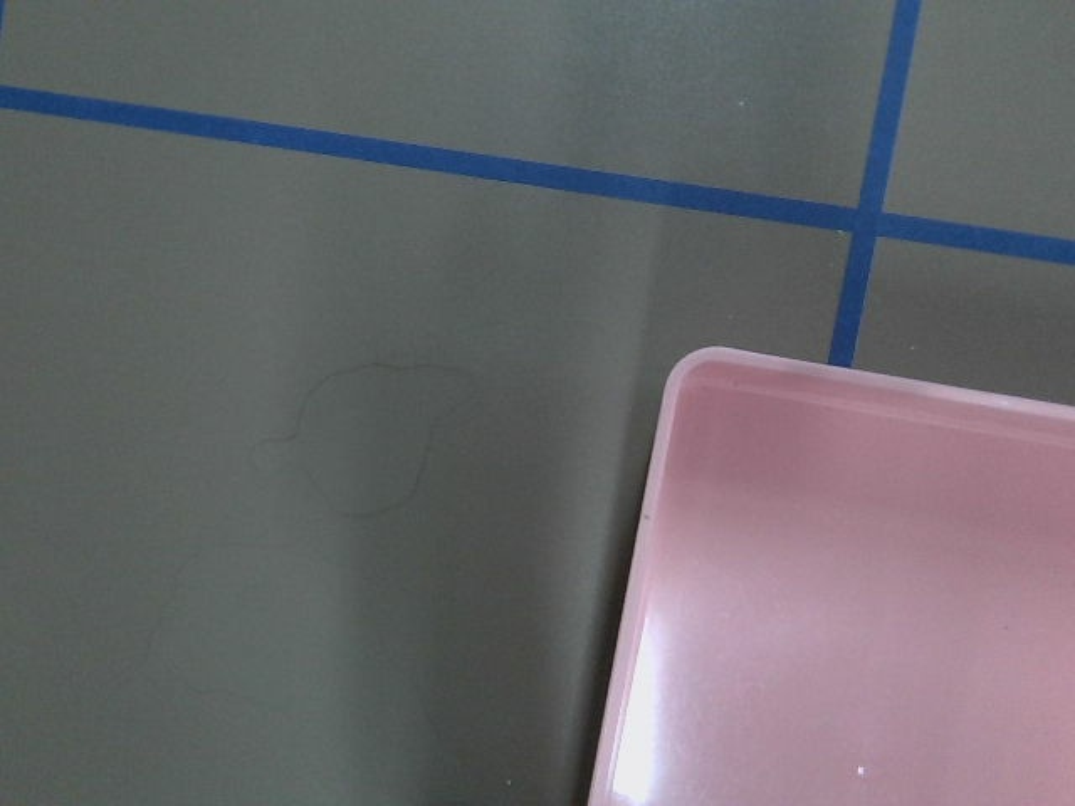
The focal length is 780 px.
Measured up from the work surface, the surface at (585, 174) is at 0.000 meters.
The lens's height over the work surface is 0.339 meters.
